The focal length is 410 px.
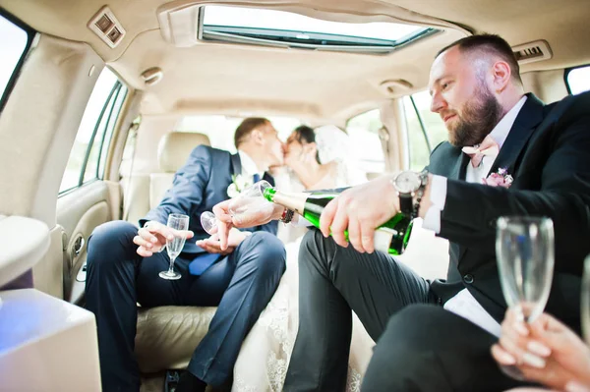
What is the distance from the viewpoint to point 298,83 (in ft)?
9.76

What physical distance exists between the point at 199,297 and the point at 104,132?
1.50 metres

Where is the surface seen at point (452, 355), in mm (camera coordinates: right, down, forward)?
(327, 330, 840)

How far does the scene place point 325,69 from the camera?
2.68 m

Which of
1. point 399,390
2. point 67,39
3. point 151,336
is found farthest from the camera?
point 151,336

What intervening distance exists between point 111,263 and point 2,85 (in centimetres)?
76

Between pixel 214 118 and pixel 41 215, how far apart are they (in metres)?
1.94

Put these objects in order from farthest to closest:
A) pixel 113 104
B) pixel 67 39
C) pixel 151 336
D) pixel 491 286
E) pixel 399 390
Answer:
1. pixel 113 104
2. pixel 151 336
3. pixel 67 39
4. pixel 491 286
5. pixel 399 390

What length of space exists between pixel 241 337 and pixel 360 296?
60 cm

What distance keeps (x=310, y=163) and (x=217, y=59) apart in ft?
3.59

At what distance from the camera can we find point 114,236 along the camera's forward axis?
173cm

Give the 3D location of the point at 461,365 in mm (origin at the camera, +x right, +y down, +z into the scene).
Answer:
(345, 352, 840)

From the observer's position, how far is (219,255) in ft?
6.83

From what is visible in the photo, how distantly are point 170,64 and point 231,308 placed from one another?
152cm

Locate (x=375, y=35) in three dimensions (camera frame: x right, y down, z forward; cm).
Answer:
(45, -91, 230)

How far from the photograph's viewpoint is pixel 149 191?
3096mm

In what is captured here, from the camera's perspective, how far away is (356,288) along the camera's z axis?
1.38 m

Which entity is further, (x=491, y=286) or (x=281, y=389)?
(x=281, y=389)

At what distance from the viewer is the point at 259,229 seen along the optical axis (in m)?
2.44

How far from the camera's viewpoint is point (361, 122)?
11.7 feet

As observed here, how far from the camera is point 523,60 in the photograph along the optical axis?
1.82 m

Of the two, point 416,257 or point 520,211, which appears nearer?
point 520,211

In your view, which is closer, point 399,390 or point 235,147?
point 399,390
